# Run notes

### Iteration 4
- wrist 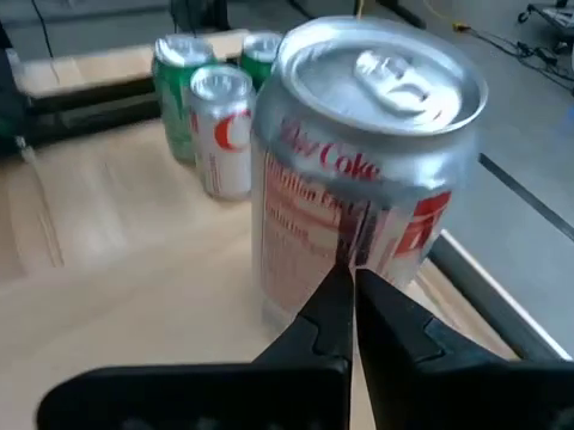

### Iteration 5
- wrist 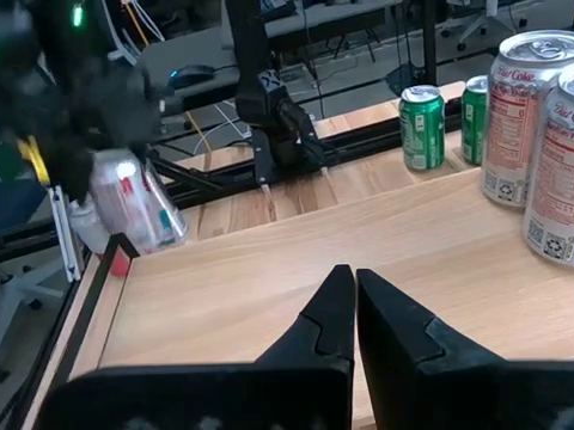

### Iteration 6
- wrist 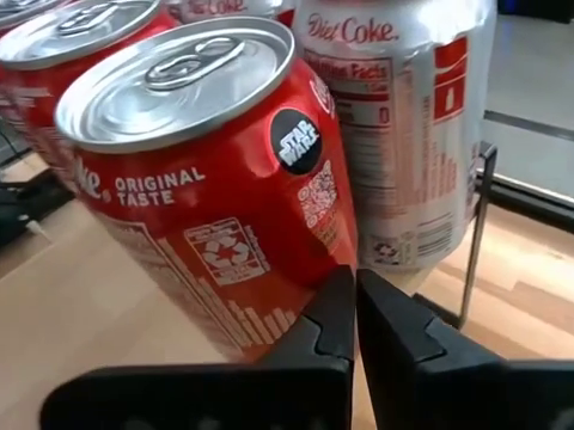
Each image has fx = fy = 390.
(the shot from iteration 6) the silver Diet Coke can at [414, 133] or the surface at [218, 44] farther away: the silver Diet Coke can at [414, 133]
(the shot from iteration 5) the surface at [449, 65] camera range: 281.2 cm
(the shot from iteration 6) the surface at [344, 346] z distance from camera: 6.2 cm
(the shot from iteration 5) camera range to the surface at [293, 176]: 67.7 cm
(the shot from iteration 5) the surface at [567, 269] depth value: 24.8 cm
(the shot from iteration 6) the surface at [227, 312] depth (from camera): 10.4 cm
